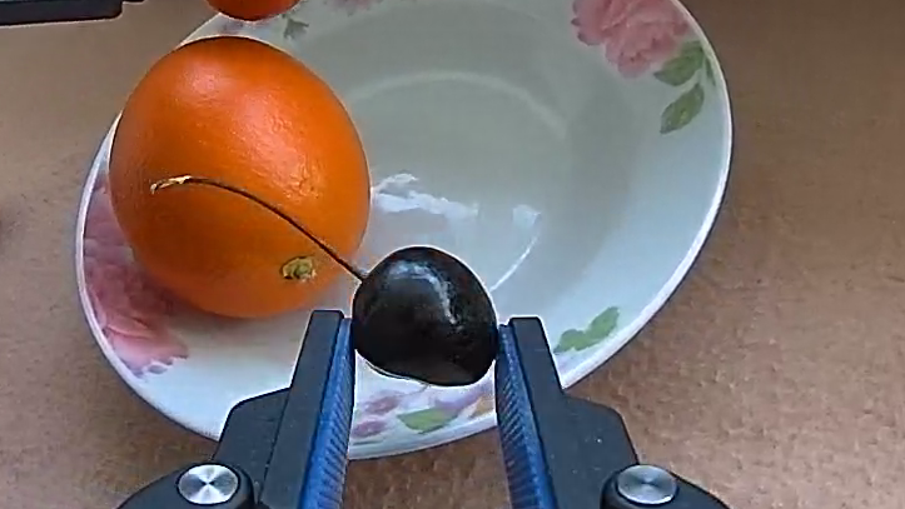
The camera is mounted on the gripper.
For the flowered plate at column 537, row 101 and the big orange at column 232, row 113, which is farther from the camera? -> the flowered plate
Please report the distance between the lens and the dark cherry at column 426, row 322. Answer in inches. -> approximately 4.5 in
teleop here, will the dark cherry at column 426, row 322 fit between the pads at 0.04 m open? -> yep
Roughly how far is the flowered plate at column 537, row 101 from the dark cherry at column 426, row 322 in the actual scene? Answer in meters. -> approximately 0.121 m
